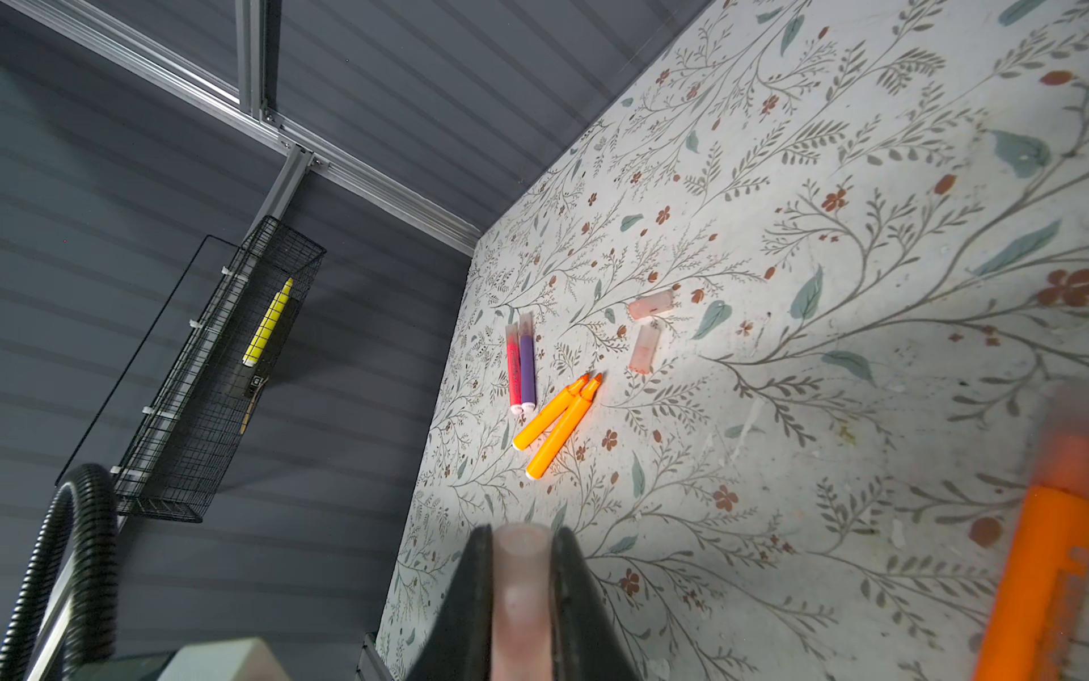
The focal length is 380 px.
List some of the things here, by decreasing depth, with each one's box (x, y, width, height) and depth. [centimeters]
black wire basket: [113, 217, 213, 305]; 53.2 cm
red marker: [505, 323, 18, 92]; 52.0 cm
yellow marker: [242, 278, 51, 89]; 49.0 cm
purple marker: [519, 313, 18, 100]; 43.6 cm
yellow marker: [513, 374, 77, 77]; 37.5 cm
yellow marker: [526, 373, 76, 107]; 36.9 cm
pink eraser: [628, 289, 45, 31]; 31.3 cm
pink eraser: [628, 324, 32, 51]; 31.0 cm

